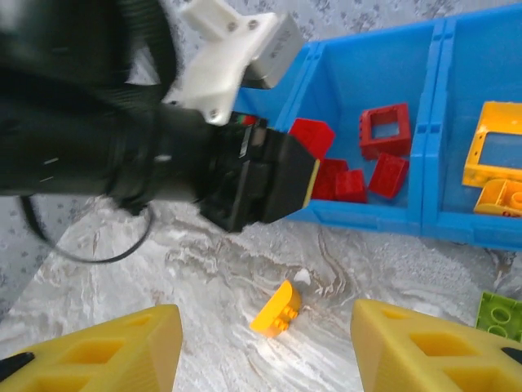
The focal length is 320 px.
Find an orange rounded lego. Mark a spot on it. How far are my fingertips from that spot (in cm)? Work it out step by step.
Where the fingertips would meet: pixel (265, 317), depth ≈ 9.3 cm
Orange rounded lego: pixel (277, 309), depth ≈ 33.5 cm
Ahead = object depth - fingertip depth = 33.5 - 9.3 = 24.2 cm
Right of the fingertips ≈ 1.5 cm
Down from the fingertips ≈ 8.3 cm
Distance = √(ahead² + right² + down²) = √(24.2² + 1.5² + 8.3²) = 25.6 cm
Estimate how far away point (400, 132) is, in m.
0.392
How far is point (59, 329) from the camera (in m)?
0.495
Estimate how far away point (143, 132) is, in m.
0.150
